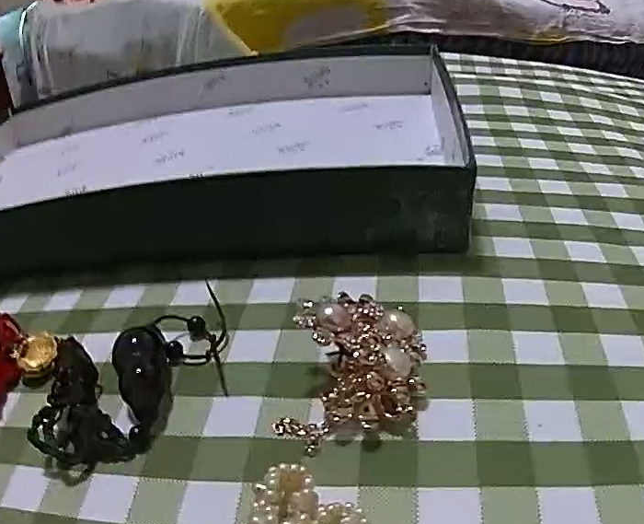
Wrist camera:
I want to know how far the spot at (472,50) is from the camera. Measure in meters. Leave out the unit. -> 0.742
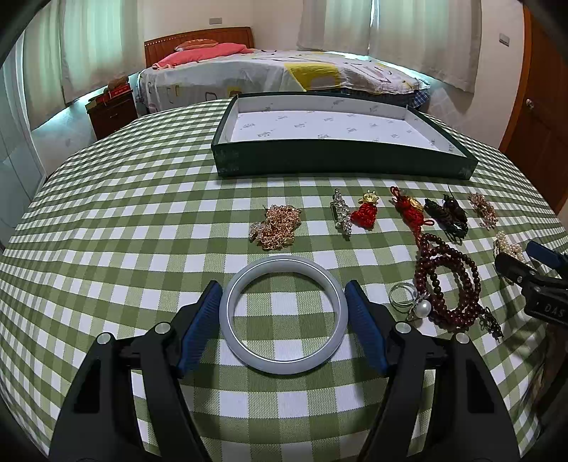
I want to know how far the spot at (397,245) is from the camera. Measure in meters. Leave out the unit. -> 0.147
